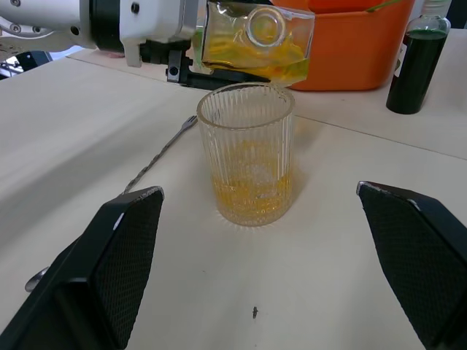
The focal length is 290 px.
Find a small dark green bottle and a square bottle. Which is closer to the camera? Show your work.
Small dark green bottle: at (417, 69), depth ≈ 30.3 cm
Square bottle: at (256, 42), depth ≈ 20.7 cm
Comparison: 20.7 < 30.3
Answer: square bottle
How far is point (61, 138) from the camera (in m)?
0.368
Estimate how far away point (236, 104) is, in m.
0.223
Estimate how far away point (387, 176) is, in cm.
26.0
